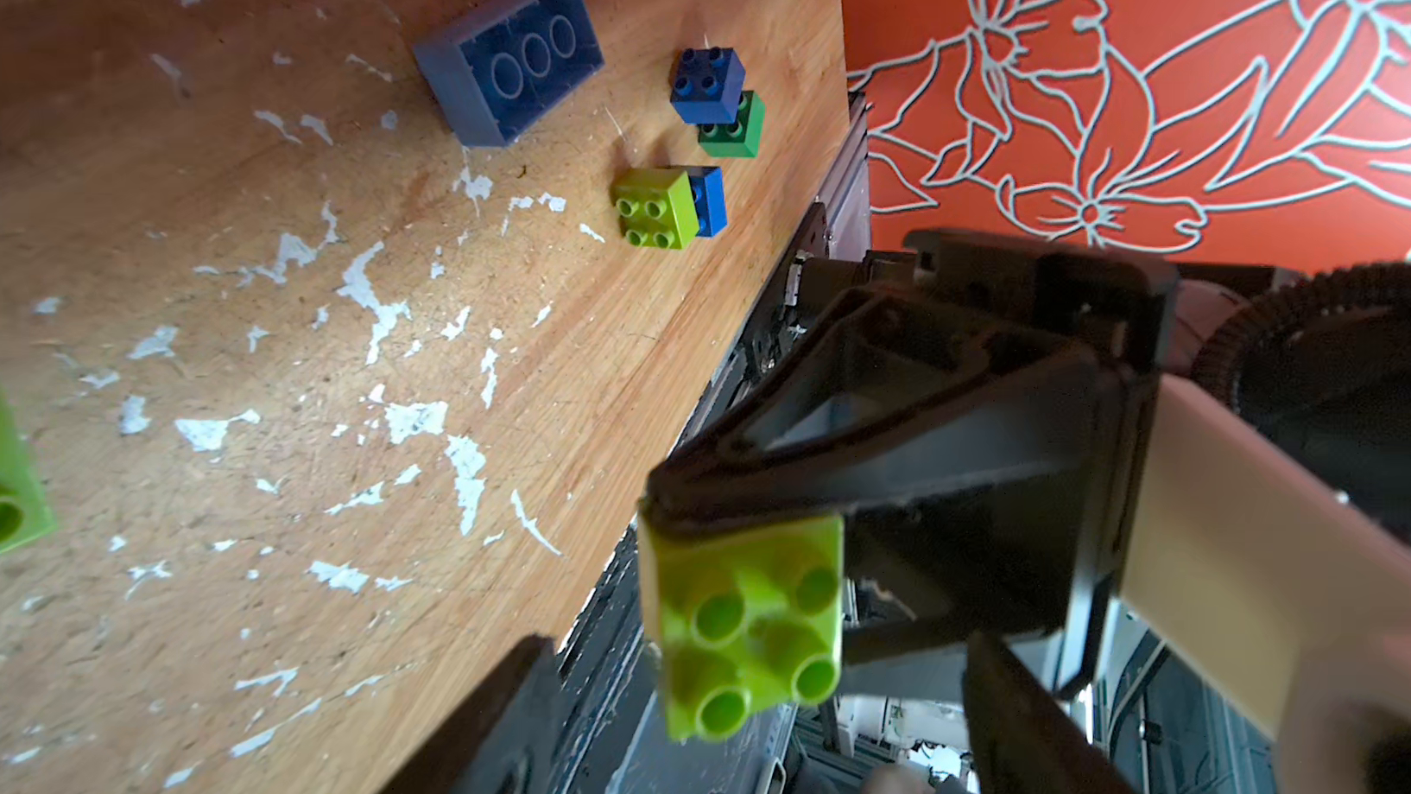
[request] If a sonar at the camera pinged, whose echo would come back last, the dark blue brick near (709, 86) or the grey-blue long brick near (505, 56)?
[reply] The dark blue brick
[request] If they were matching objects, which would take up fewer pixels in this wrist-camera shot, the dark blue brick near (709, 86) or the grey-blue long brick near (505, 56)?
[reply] The dark blue brick
